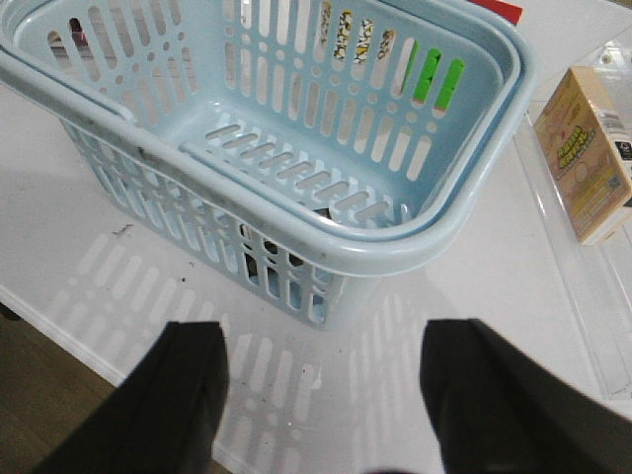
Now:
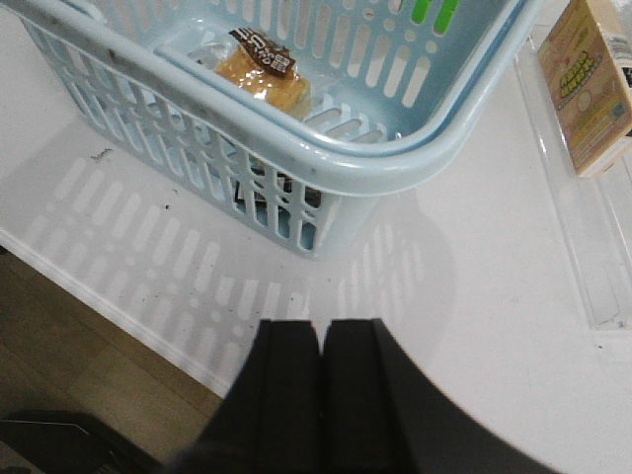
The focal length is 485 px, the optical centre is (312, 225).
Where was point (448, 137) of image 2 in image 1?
[449, 222]
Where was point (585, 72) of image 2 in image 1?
[580, 145]
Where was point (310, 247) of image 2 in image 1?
[321, 318]
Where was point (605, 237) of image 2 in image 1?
[612, 304]
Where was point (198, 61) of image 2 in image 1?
[216, 145]
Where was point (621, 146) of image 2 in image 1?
[620, 215]
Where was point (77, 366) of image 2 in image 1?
hidden
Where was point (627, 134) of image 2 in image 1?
[625, 205]
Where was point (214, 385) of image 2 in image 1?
[228, 462]
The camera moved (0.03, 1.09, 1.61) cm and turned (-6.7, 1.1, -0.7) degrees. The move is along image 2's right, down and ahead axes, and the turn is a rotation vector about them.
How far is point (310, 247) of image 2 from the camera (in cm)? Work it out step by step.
Same point in image 1: (321, 318)
Lens distortion: small
With the camera's turn undone = (321, 318) rotated by (6.7, -1.1, 0.7) degrees = (311, 260)
Parallax in y = 260 - 247 = 13 px
Pixels from centre = 260 - 225 = 35 px
Depth = (focal length · move down - pixels from centre · move ahead) / parallax = (485 · 1.09 - 35 · 1.61) / 13 = (528.65 - 56.35) / 13 = 472.3 / 13 = 36.3 cm
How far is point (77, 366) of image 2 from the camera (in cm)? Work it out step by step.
Same point in image 1: hidden, so can't triangulate
Depth ≈ 106.5 cm
